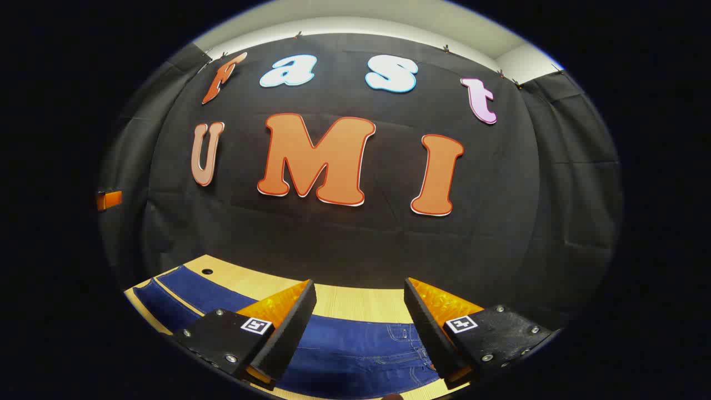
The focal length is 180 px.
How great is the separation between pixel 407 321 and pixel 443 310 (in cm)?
45.7

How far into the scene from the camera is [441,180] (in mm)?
480

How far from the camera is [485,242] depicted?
526mm

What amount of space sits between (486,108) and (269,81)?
2.627 ft

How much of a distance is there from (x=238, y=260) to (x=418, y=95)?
914 millimetres

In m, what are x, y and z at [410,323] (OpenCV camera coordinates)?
(0.156, 0.388, 0.387)

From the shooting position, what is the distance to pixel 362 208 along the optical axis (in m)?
0.488

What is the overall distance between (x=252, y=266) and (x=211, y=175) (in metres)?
0.402

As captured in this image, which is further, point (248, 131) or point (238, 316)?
point (248, 131)

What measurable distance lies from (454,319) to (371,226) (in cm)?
43.8

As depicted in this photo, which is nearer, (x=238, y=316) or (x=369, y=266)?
(x=238, y=316)

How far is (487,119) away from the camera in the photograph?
44.4 cm

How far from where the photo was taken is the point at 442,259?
546 mm

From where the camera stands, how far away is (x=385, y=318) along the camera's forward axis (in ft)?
1.354

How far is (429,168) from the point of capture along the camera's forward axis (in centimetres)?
47.3

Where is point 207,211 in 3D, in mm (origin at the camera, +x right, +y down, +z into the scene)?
(-542, 29, 477)

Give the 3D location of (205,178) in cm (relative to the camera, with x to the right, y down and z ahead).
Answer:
(-52.4, -10.3, 44.2)

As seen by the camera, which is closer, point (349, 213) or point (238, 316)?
point (238, 316)

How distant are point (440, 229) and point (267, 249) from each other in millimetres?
567

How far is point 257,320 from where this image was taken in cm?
6.4

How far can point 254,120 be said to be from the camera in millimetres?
435
